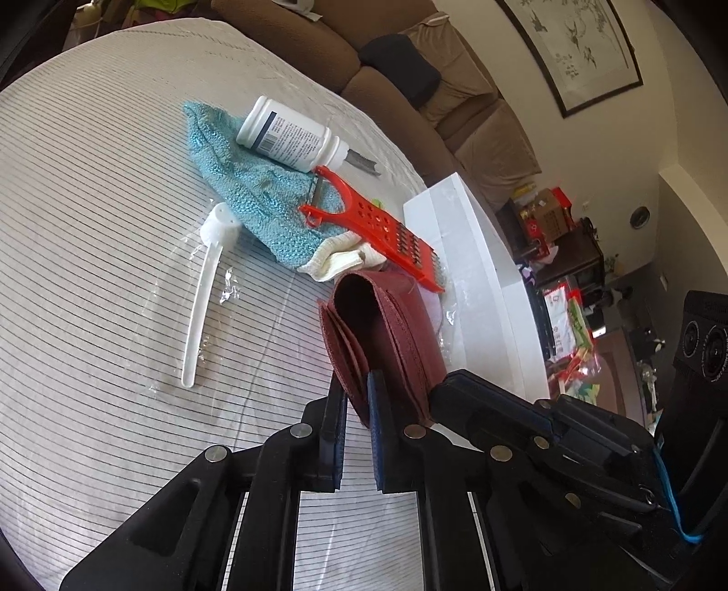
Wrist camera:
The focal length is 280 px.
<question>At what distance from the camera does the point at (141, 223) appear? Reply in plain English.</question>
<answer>The depth is 0.125 m.</answer>
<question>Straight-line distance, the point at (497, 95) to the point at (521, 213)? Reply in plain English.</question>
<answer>My estimate is 0.871 m.</answer>
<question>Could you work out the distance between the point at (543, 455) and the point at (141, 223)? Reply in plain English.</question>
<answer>roughly 0.220 m</answer>
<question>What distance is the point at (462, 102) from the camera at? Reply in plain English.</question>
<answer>1.155 m from the camera.</answer>
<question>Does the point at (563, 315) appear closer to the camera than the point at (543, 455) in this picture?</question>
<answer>No.</answer>
